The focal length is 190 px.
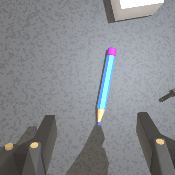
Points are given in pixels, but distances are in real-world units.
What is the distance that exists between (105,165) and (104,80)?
97 mm

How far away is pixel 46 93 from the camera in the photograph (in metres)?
0.217

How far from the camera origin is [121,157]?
0.714 ft

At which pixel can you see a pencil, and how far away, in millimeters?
(105, 83), 214 millimeters

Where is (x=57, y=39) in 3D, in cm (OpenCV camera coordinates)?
(-3.5, -5.6, 22.3)

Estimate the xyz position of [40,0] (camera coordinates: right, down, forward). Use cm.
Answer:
(-5.6, -10.3, 22.5)

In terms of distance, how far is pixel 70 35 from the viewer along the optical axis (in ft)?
0.738

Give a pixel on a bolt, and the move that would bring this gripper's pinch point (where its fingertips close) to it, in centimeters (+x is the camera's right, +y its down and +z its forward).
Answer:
(170,95), offset (9.2, -2.0, 7.4)

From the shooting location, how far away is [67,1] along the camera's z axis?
0.748ft

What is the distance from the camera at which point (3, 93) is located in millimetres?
213

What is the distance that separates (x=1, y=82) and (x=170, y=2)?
229 millimetres

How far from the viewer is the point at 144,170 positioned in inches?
8.61

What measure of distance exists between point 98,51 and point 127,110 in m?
0.078

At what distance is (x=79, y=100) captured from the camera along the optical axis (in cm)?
21.9

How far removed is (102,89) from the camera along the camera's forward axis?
0.215m
